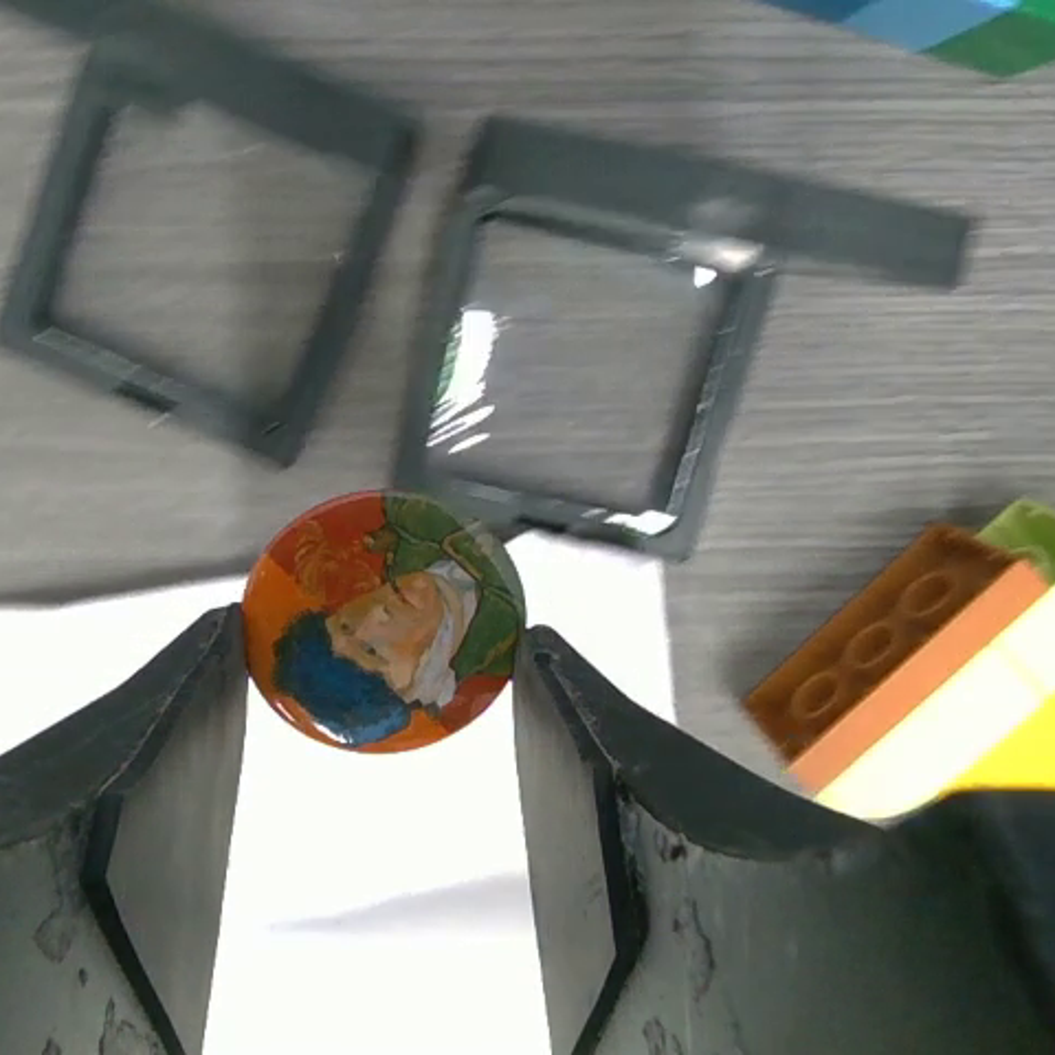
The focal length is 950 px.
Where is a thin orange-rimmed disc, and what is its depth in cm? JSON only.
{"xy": [383, 592], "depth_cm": 14.1}
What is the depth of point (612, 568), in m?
0.21
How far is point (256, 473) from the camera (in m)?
0.22
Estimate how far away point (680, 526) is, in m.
0.22
